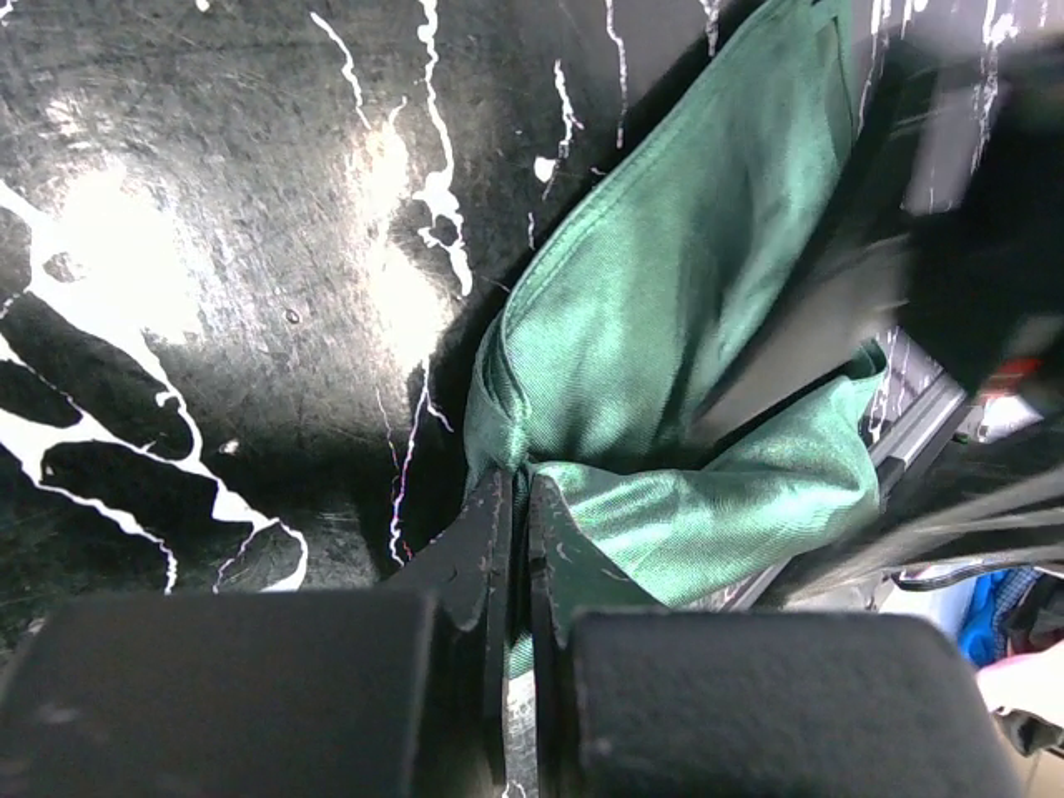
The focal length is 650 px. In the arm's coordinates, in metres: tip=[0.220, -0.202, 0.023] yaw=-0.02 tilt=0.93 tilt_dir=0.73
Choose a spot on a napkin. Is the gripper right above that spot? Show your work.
Napkin: pixel (699, 300)
Going straight down, the gripper lands at: (526, 489)
Offset right in the image ≈ 0.088 m
Offset up in the image ≈ 0.035 m
Image right, in the arm's axes = (cos(yaw), sin(yaw)) = (cos(-0.02), sin(-0.02)) = (1.000, -0.020)
Image up, in the arm's axes = (-sin(yaw), cos(yaw)) = (0.020, 1.000)
Move = offset right · image right + offset up · image up = 0.088 · (1.000, -0.020) + 0.035 · (0.020, 1.000) = (0.089, 0.033) m
New position = tip + move = (0.220, -0.202) + (0.089, 0.033) = (0.309, -0.169) m
Distance to move = √(0.089² + 0.033²) = 0.095 m
Lined up (within 0.02 m)? 0.095 ≥ 0.02, so no
